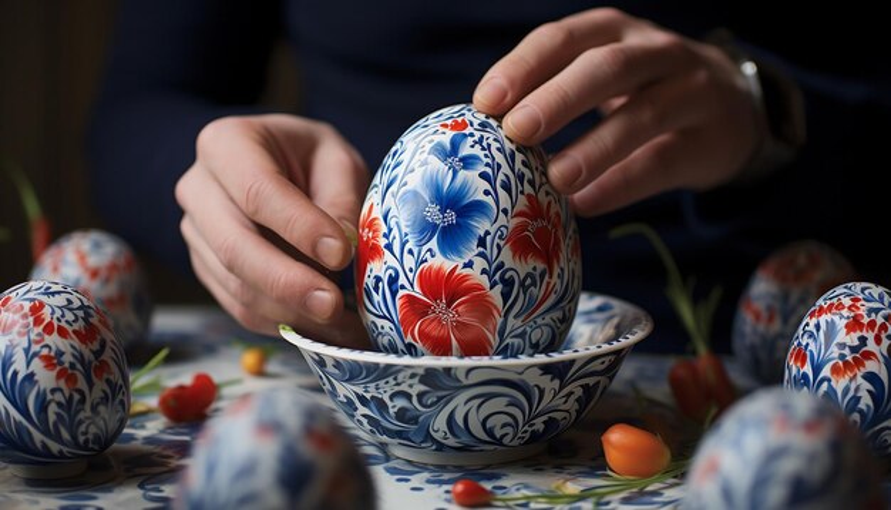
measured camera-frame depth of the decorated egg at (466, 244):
51.8cm.
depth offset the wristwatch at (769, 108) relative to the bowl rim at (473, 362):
18.3cm.
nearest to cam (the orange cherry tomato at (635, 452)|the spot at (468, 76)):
The orange cherry tomato at (635, 452).
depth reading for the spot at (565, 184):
55.0cm.
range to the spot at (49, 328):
50.9cm.
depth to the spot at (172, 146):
72.1cm.
